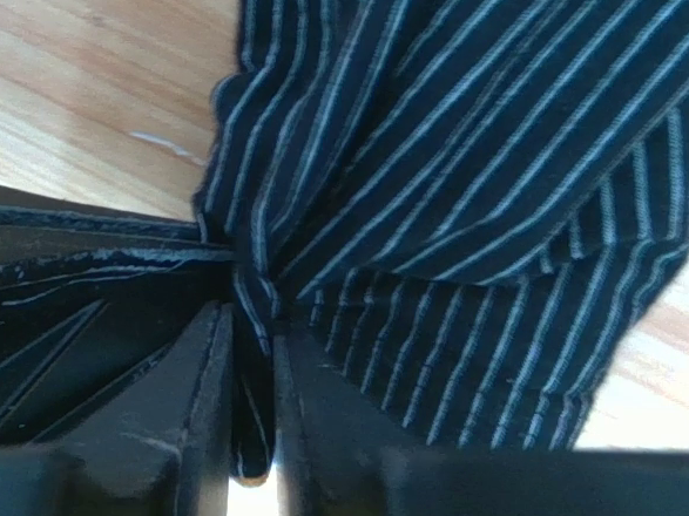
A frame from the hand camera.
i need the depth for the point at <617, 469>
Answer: 1.4 inches.
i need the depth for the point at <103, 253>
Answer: 4.6 inches.
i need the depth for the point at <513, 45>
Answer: 5.2 inches.
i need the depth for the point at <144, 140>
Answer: 6.2 inches.
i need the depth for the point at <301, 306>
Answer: 5.9 inches.
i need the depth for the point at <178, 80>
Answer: 5.9 inches.
